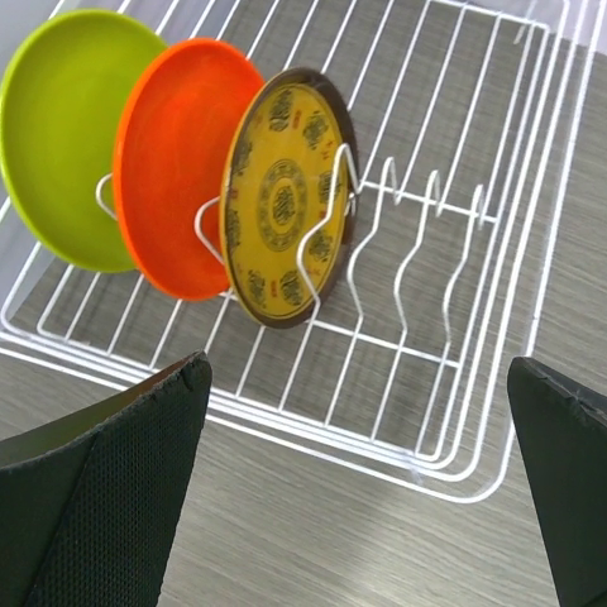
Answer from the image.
How far is the rack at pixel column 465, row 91 from the end effector fingertips? Round it. Tell me briefly. Something like 33 cm.
How far is the lime green plate at pixel column 68, row 79 from the end effector fingertips? Round it. Tell me briefly. Something like 24 cm.
How far is the orange plate at pixel column 187, row 104 from the end effector fingertips? Round it. Tell me briefly. Something like 20 cm.
